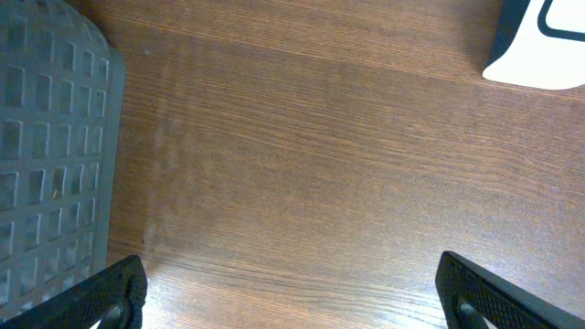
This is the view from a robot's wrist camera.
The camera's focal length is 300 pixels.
Input: what is distance of the point at <544, 209> to the camera
Use inches.
Output: 12.3 inches
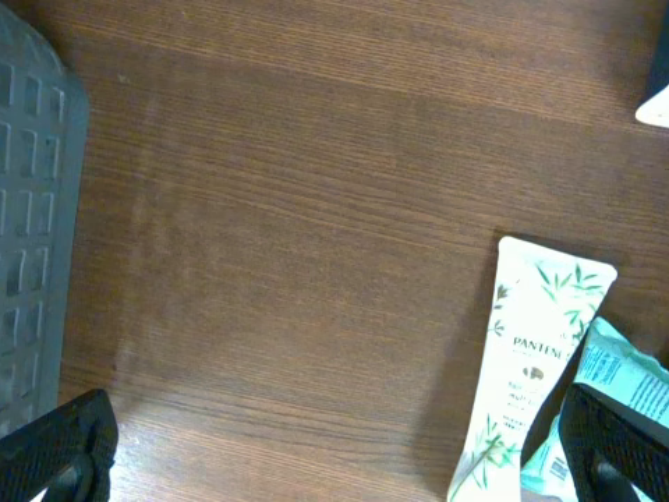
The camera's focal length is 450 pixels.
Input: what is distance of the point at <413, 283> to the camera
Use inches.
Output: 13.0 inches
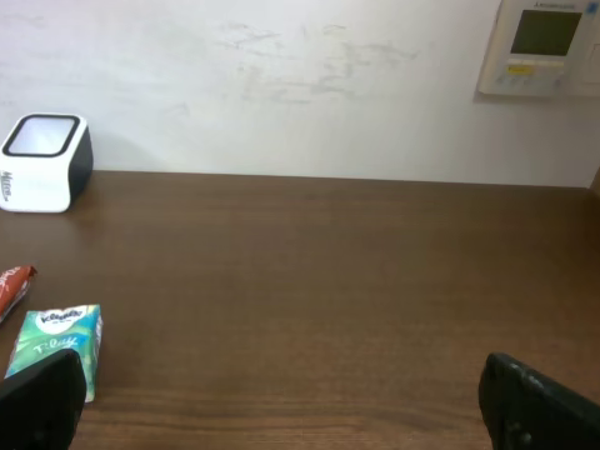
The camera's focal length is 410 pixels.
Input: what is distance of the point at <48, 96> to the camera
Use inches.
Output: 21.4 inches
